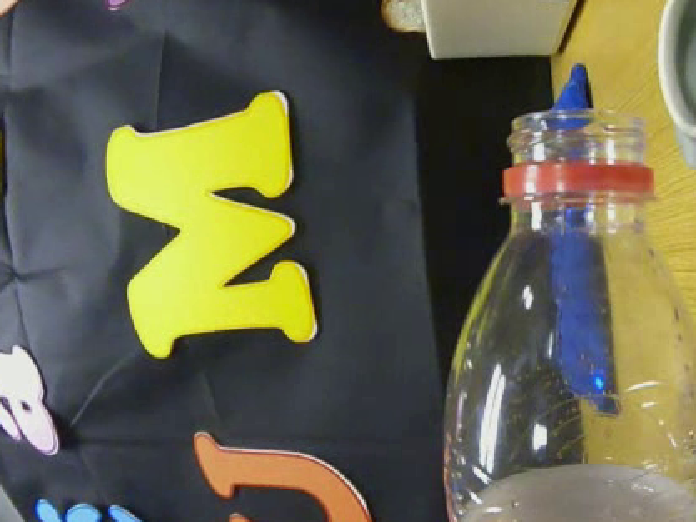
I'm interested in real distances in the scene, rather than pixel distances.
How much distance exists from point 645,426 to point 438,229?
0.524 meters

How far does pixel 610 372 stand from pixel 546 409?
0.042 feet

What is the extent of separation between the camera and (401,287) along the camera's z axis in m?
0.605

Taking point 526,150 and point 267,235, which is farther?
point 267,235

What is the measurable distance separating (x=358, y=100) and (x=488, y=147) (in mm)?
169

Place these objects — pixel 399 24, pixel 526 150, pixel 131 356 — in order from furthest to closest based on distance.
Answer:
pixel 131 356, pixel 399 24, pixel 526 150

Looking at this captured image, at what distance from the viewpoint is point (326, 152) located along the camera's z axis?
0.627 metres

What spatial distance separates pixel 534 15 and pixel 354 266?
1.168 feet

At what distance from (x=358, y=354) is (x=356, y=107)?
0.326m

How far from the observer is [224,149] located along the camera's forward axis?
0.662 meters

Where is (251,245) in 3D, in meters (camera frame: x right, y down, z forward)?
(-0.121, -0.023, 0.651)

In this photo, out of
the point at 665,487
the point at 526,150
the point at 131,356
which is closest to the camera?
the point at 665,487

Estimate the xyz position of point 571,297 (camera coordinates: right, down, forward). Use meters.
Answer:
(0.037, 0.007, 0.083)

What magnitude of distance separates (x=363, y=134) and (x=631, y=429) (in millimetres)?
576

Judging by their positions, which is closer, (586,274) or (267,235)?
(586,274)

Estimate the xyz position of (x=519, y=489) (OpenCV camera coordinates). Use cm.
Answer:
(2.7, 4.5, 8.2)

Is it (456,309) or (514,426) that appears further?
(456,309)

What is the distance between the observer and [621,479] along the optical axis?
0.074 metres

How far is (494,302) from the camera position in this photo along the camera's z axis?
3.63 inches

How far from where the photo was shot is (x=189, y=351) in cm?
70.0

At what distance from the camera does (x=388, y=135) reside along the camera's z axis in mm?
607

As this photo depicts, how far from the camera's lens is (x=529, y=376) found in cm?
8.3

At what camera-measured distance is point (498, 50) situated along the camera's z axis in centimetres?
50.4
